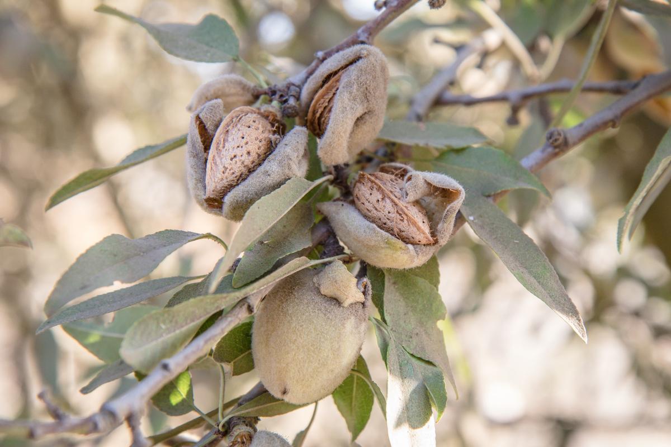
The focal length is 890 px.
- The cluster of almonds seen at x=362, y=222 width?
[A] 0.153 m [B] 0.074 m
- B
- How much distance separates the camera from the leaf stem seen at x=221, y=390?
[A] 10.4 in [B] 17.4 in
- A
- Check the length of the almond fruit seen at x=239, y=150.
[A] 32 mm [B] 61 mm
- A
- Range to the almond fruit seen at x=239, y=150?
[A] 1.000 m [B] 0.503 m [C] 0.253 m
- C
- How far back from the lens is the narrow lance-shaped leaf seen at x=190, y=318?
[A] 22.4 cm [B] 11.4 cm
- A
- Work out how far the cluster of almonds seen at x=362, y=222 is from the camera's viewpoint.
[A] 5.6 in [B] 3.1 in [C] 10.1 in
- C
